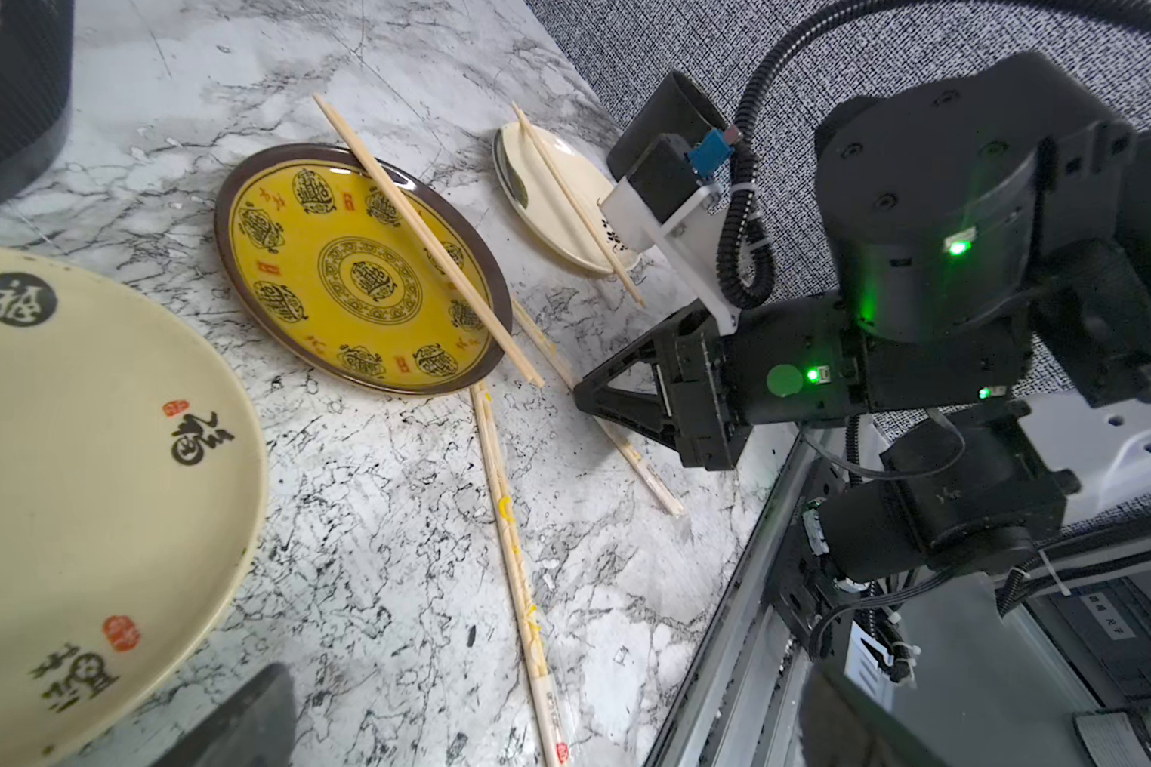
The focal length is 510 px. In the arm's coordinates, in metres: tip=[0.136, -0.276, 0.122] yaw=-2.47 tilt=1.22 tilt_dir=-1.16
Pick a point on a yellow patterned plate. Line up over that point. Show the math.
Yellow patterned plate: pixel (342, 285)
Going straight down, the gripper lands at: (346, 746)
Offset right in the image: about -0.046 m
Offset up in the image: about 0.177 m
Image right, in the arm's axes = (cos(yaw), sin(yaw)) = (cos(-2.47), sin(-2.47)) = (-0.783, -0.622)
Image up, in the arm's axes = (-sin(yaw), cos(yaw)) = (0.622, -0.783)
Move = offset right * image right + offset up * image up = -0.046 * (-0.783, -0.622) + 0.177 * (0.622, -0.783) = (0.146, -0.110) m
Target = tip + move = (0.136, -0.276) + (0.146, -0.110) = (0.282, -0.386) m
Distance to move = sqrt(0.146^2 + (-0.110)^2) = 0.183 m
Lined up before the move (within 0.02 m)? 0.183 >= 0.02, so no
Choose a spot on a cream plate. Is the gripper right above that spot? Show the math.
Cream plate: pixel (30, 483)
Going straight down, the gripper lands at: (346, 746)
Offset right in the image: about -0.108 m
Offset up in the image: about 0.055 m
Image right, in the arm's axes = (cos(yaw), sin(yaw)) = (cos(-2.47), sin(-2.47)) = (-0.783, -0.622)
Image up, in the arm's axes = (-sin(yaw), cos(yaw)) = (0.622, -0.783)
Move = offset right * image right + offset up * image up = -0.108 * (-0.783, -0.622) + 0.055 * (0.622, -0.783) = (0.119, 0.024) m
Target = tip + move = (0.136, -0.276) + (0.119, 0.024) = (0.255, -0.252) m
Distance to move = sqrt(0.119^2 + 0.024^2) = 0.121 m
Lined up (within 0.02 m)? 0.121 >= 0.02, so no
